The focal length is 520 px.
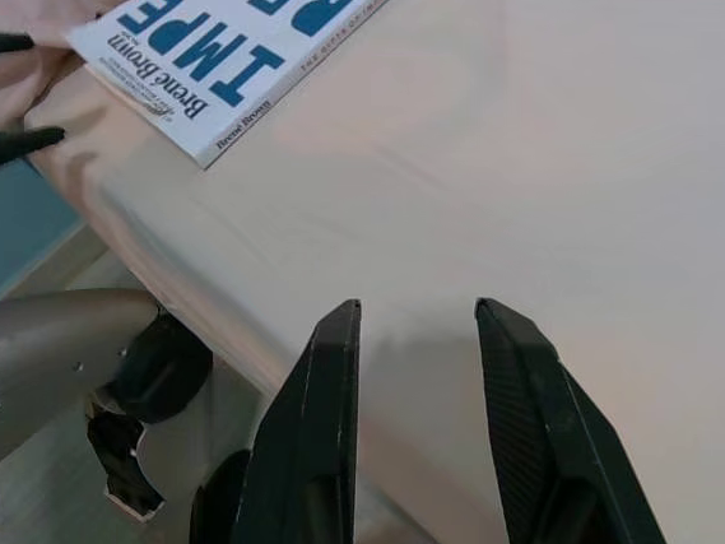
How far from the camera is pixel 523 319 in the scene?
0.321 feet

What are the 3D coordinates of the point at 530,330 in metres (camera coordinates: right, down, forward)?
(0.030, 0.010, 0.092)

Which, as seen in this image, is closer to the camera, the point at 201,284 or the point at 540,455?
the point at 540,455

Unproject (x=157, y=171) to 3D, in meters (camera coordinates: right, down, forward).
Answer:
(-0.112, -0.055, 0.282)

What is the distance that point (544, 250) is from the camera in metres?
0.187

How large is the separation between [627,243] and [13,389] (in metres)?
0.317

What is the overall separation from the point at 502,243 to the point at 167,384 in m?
0.286

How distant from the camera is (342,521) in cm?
7.2

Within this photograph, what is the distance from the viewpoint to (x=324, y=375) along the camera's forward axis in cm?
8.1

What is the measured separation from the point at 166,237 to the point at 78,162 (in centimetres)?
9.5

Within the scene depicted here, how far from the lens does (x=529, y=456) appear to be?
7.7cm

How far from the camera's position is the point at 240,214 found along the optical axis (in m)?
0.251

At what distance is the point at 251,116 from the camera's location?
0.903ft

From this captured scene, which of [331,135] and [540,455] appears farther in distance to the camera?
[331,135]

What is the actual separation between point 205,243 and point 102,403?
18.5 cm

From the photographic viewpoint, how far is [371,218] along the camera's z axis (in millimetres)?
222

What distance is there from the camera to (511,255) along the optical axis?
19.1 cm

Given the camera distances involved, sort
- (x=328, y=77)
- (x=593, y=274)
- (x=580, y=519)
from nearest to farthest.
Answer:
(x=580, y=519) < (x=593, y=274) < (x=328, y=77)

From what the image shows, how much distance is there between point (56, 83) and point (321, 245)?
0.264 meters

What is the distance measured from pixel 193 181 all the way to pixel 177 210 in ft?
0.057

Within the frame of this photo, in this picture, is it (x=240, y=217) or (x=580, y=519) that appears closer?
(x=580, y=519)

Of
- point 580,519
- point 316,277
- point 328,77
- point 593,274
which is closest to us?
point 580,519

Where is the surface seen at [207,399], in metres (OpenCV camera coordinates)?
(-0.129, 0.106, 0.435)
